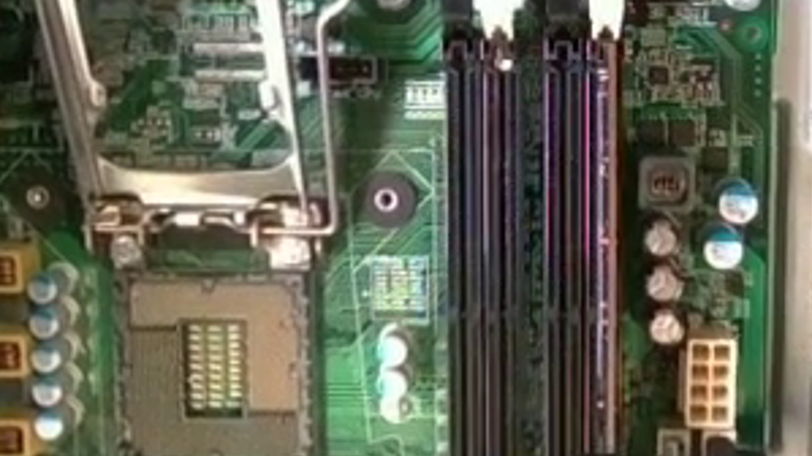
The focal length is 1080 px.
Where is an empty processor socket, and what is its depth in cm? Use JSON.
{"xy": [215, 375], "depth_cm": 23.1}
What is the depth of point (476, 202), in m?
0.221
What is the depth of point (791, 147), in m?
0.233
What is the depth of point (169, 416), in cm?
23.0
